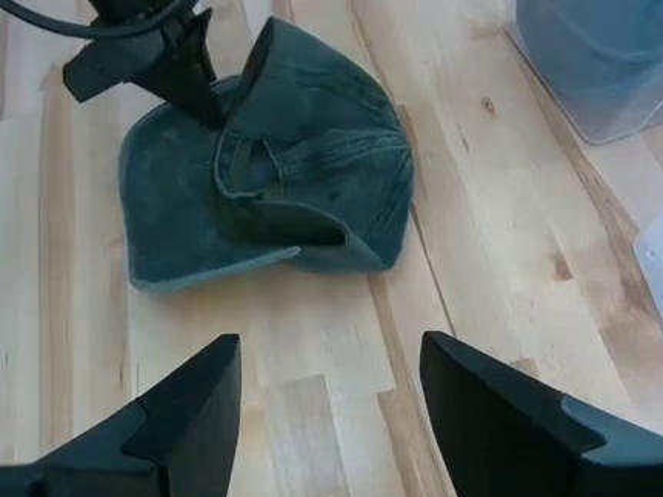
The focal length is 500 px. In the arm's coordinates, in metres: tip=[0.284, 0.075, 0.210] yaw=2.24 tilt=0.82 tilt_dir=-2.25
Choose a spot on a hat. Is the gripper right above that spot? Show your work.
Hat: pixel (263, 170)
Where the gripper would land: (392, 456)
Offset right in the image ≈ -0.081 m
Offset up in the image ≈ 0.208 m
Image right, in the arm's axes = (cos(yaw), sin(yaw)) = (cos(2.24), sin(2.24)) = (-0.620, 0.784)
Image up, in the arm's axes = (-sin(yaw), cos(yaw)) = (-0.784, -0.620)
Move = offset right · image right + offset up · image up = -0.081 · (-0.620, 0.784) + 0.208 · (-0.784, -0.620) = (-0.113, -0.192) m
Target = tip + move = (0.284, 0.075) + (-0.113, -0.192) = (0.171, -0.117) m
Distance to move = √((-0.113)² + (-0.192)²) = 0.223 m
Lined up (within 0.02 m)? 0.223 ≥ 0.02, so no
